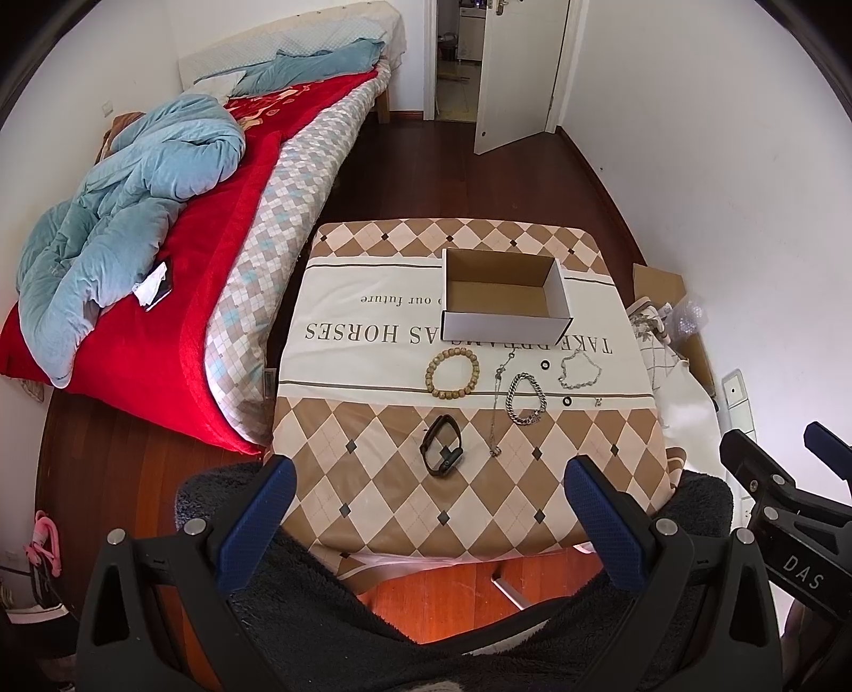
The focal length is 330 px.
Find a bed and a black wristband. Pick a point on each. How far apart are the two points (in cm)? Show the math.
Bed: at (213, 213), depth ≈ 56.5 cm
Black wristband: at (441, 451), depth ≈ 40.3 cm
Gap in the image plane ≈ 67.3 cm
Depth gap = 56.5 - 40.3 = 16.2 cm
Total distance = √(gap in the image plane² + depth gap²) = √(67.3² + 16.2²) = 69.2 cm
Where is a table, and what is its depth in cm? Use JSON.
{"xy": [373, 501], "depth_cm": 37.3}
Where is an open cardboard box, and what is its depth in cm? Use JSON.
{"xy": [504, 299], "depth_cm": 51.6}
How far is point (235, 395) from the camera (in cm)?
47.3
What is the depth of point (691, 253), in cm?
81.1
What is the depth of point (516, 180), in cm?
145.8
